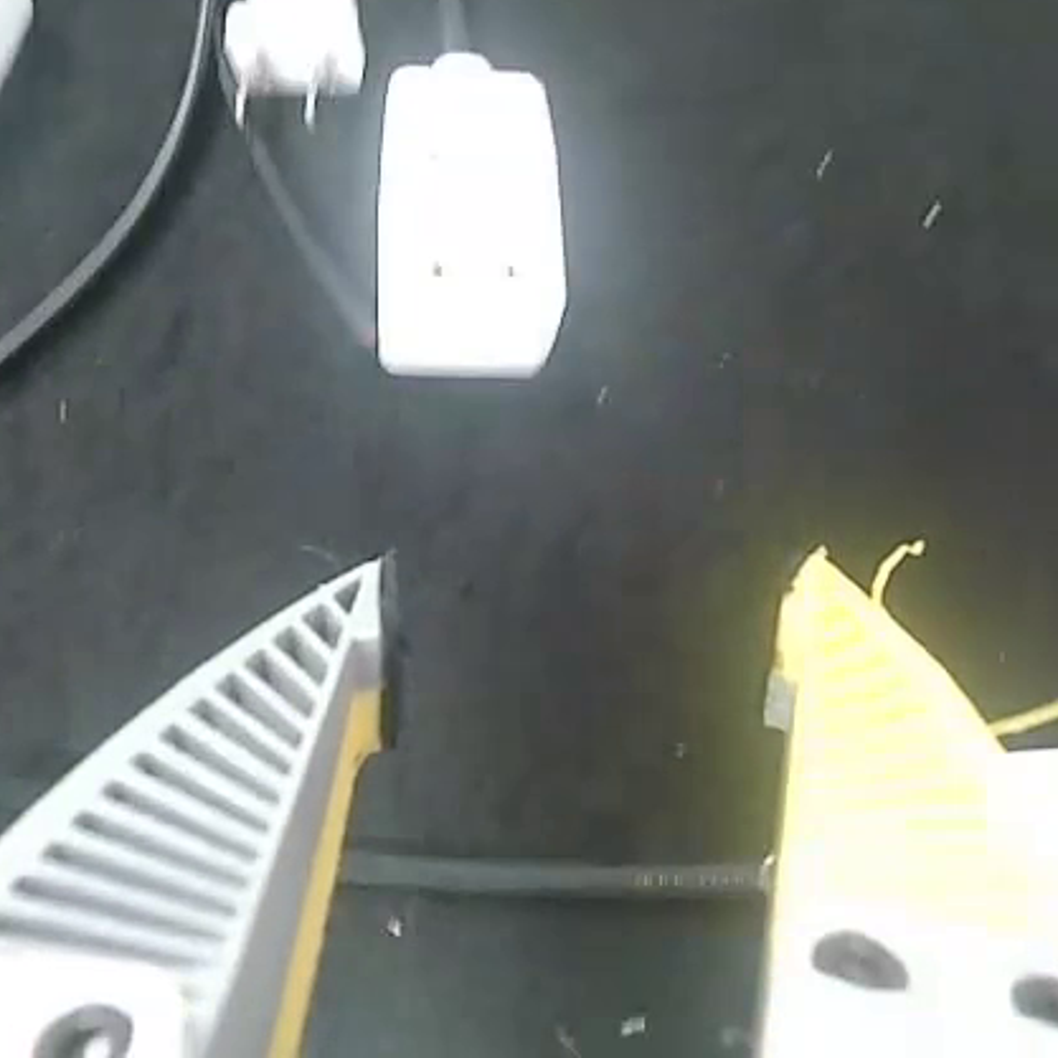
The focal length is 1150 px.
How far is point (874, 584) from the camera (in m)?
0.199
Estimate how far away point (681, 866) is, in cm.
18.0
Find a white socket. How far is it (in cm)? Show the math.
Position in the image: (468, 222)
Endpoints: (379, 215), (561, 215)
Size in pixels = 561 - 379 = 182 px
True size: about 3.0 cm
Depth = focal length * true size / size in pixels = 1150 * 3.0 / 182 = 19.0 cm
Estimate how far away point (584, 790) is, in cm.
18.2
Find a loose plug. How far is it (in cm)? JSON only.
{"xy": [293, 31], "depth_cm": 21.0}
